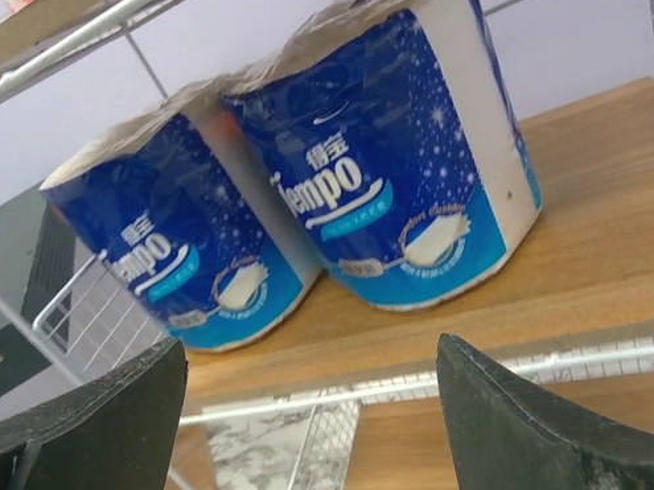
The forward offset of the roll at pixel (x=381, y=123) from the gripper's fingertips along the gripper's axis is 7.8 cm.
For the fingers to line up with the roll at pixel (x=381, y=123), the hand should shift 2.5 cm right.
